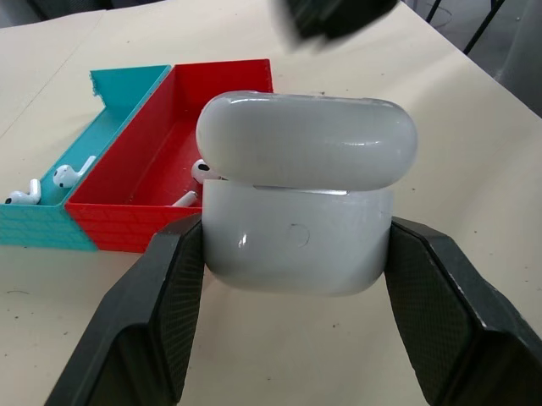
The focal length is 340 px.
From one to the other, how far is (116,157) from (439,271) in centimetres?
23.7

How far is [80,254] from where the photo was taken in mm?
219

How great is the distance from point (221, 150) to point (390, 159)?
0.04m

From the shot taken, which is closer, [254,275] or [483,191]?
[254,275]

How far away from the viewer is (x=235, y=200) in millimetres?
86

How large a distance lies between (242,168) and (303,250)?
0.083ft

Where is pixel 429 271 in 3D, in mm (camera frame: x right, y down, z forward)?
(34, 14, 70)

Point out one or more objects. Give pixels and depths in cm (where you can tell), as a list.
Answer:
- red tray [201, 169]
- white case [305, 204]: 8.3 cm
- blue tray [72, 172]: 27.1 cm

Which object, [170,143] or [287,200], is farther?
[170,143]

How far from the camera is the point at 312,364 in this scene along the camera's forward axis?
0.14m

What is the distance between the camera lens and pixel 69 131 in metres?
0.36

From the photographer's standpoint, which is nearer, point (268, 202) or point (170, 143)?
point (268, 202)

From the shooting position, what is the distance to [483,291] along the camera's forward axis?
0.204ft

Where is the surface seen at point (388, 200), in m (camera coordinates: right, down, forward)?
(0.031, -0.001, 0.089)

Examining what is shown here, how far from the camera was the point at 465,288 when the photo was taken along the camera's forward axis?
0.06m

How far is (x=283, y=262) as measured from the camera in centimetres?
8.5

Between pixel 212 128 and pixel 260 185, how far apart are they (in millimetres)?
18

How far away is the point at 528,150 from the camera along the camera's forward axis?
0.26 meters
